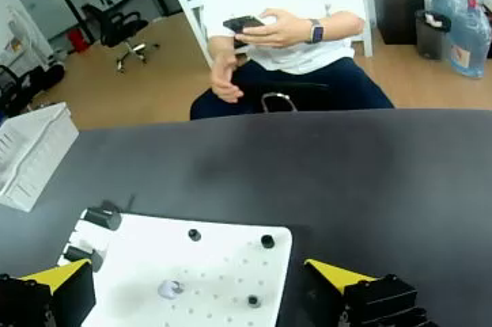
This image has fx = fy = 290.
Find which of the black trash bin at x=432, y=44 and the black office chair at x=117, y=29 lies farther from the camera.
The black office chair

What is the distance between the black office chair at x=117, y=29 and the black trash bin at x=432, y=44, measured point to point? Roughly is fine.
Around 2.66 m

